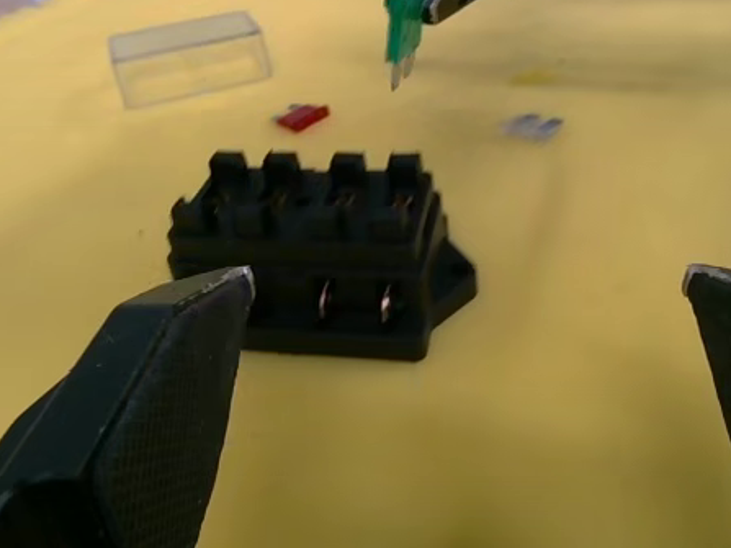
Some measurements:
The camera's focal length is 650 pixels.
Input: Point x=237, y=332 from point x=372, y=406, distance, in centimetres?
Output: Looks like 5.1 centimetres.
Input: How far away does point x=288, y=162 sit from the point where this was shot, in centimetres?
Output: It's roughly 16.4 centimetres from the lens.
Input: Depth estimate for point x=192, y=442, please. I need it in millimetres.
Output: It's roughly 79 millimetres from the lens.
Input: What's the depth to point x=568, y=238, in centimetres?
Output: Looks like 17.9 centimetres.
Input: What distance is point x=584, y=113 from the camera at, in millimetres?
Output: I'd estimate 237 millimetres.
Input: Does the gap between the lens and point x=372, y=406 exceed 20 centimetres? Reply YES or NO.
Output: NO
